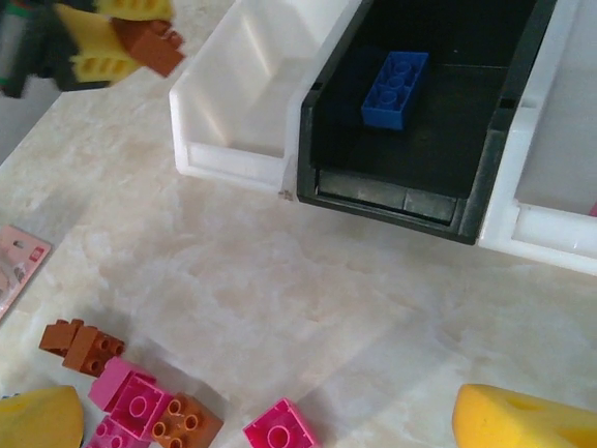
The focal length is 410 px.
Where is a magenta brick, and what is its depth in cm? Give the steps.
Location: (108, 387)
Edge pixels: (90, 398), (139, 367)
Span in pixels = √((139 − 90)² + (398 − 367)²) = 58 px
Actual span ≈ 3.7 cm
Distance from the camera = focal length × actual span / span in pixels = 410 × 3.7 / 58 = 26.2 cm
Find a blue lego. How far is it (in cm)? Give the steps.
Location: (391, 98)
Edge pixels: (376, 80), (417, 99)
Span in pixels = √((417 − 376)² + (99 − 80)²) = 45 px
Actual span ≈ 3.6 cm
Distance from the camera = focal length × actual span / span in pixels = 410 × 3.6 / 45 = 32.8 cm
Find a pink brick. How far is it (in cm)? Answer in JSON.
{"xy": [280, 437], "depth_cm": 22.9}
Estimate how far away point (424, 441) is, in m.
0.221
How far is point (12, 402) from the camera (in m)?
0.081
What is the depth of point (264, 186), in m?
0.304
